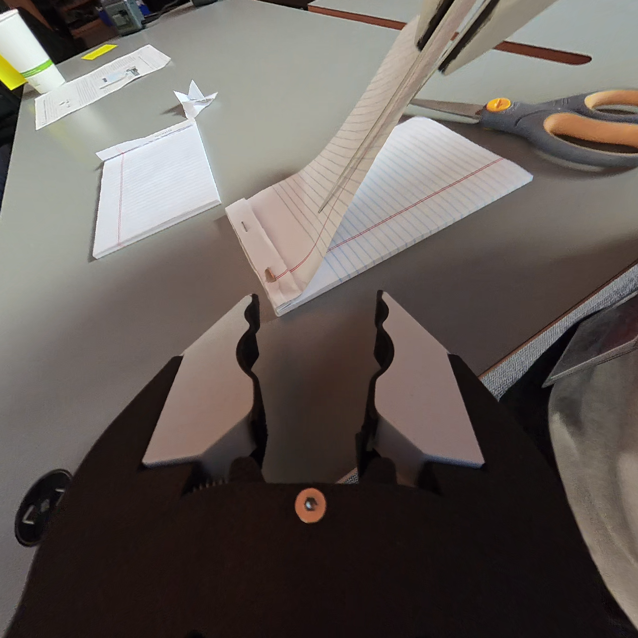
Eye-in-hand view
1. Which one is farther, camera-wise: the folded paper scrap at (195, 100) or the grey bench at (138, 310)?
The folded paper scrap.
2. Between the printed page at (100, 83) and the lined notepad at (431, 193), which is nearer the lens?
The lined notepad.
3. When you look at this picture and think about how far things are from the camera, which would you say is nearer, the paper cup at (29, 54) or the point at (16, 448)?
The point at (16, 448).
4. Depth order question: does the point at (569, 46) come after the point at (438, 445) going away from the camera?
Yes.
5. which is deeper the point at (364, 166) or the point at (101, 41)
The point at (101, 41).
6. What is the true 3D distance from the grey bench at (138, 310) to the printed page at (100, 83) in inches?
25.7 inches.
7. What's the distance to the point at (410, 584) from the camera position in inches?
1.6 inches.
